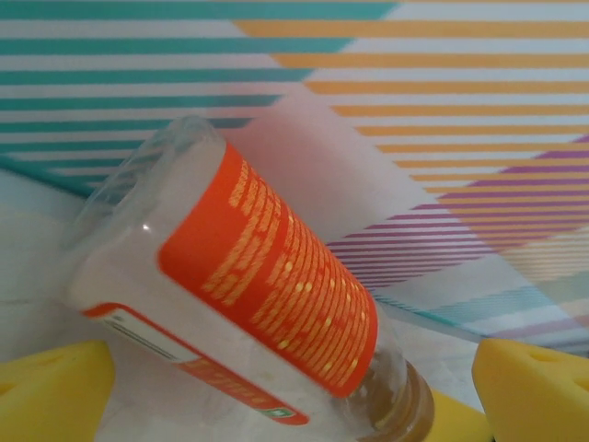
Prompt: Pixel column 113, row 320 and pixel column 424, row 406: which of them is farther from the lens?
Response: Pixel column 424, row 406.

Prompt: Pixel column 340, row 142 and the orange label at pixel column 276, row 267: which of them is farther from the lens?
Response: Pixel column 340, row 142.

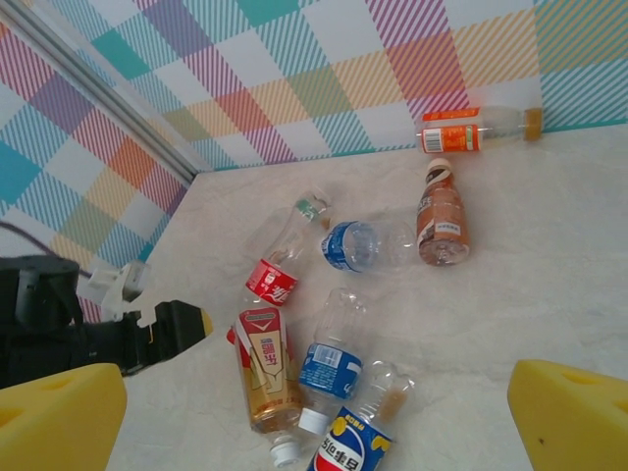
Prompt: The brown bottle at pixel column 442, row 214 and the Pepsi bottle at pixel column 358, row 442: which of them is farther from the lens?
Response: The brown bottle.

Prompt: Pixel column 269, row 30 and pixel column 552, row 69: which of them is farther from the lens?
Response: Pixel column 269, row 30.

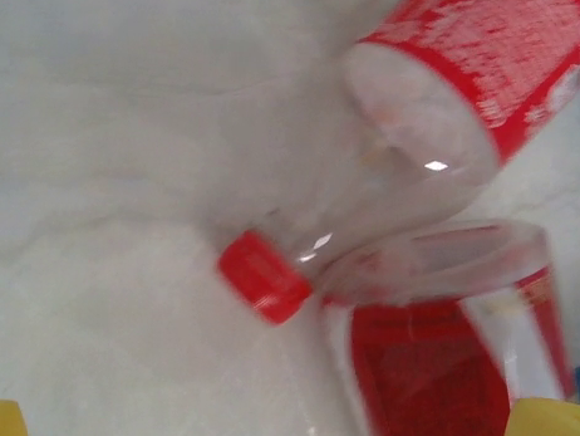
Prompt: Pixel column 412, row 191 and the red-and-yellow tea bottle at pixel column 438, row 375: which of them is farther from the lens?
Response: Pixel column 412, row 191.

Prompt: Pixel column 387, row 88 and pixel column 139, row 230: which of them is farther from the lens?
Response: Pixel column 139, row 230.

